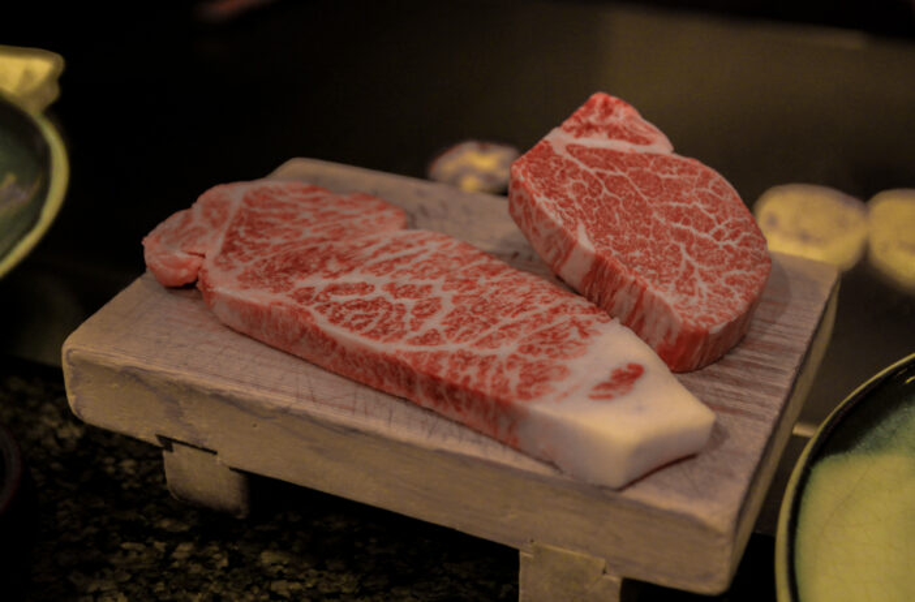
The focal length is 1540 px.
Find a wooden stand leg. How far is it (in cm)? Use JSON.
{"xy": [203, 480], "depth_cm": 58.1}
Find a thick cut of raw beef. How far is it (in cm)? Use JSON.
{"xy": [455, 336], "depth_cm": 53.9}
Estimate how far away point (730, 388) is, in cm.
54.9
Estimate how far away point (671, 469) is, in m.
0.508
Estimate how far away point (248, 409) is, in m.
0.543
